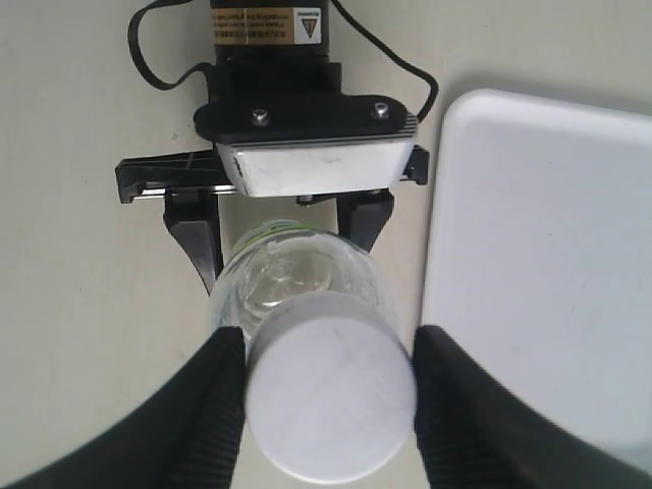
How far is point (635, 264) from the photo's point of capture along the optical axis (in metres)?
0.370

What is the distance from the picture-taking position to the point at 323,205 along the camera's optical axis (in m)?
0.348

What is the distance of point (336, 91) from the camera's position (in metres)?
0.229

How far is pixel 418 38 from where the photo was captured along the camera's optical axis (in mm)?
364

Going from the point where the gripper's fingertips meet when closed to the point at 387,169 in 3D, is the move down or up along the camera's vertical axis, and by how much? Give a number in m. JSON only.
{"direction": "up", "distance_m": 0.055}

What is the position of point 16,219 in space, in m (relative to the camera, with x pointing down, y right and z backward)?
(-0.004, -0.201, -0.332)

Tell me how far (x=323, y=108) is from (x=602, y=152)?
274 millimetres

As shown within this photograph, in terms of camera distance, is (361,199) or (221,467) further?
(361,199)

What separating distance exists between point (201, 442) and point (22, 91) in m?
0.336

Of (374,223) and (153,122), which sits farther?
(153,122)

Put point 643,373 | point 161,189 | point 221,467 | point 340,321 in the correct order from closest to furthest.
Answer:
point 221,467, point 340,321, point 161,189, point 643,373

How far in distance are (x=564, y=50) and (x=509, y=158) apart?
0.092 m

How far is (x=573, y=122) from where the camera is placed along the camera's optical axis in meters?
0.372

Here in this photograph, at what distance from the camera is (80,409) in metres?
0.329

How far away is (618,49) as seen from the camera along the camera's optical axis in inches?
14.89

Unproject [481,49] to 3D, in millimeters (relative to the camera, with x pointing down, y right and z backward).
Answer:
(-128, 114, -368)

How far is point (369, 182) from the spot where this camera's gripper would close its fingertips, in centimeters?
9.2

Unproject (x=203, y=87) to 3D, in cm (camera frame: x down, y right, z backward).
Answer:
(-9.5, -8.4, -34.7)

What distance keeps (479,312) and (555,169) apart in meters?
0.118

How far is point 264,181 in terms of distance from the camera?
186 mm

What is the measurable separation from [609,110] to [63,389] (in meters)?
0.428

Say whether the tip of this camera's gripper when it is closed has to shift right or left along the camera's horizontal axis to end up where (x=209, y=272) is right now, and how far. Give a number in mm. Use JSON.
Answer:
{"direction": "left", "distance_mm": 63}

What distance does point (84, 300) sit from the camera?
0.333m

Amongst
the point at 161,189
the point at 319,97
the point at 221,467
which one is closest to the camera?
the point at 221,467

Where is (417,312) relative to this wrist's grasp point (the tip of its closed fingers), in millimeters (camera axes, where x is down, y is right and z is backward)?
(28, 64, -234)

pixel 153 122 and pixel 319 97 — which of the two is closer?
pixel 319 97

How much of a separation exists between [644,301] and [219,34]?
13.54 inches
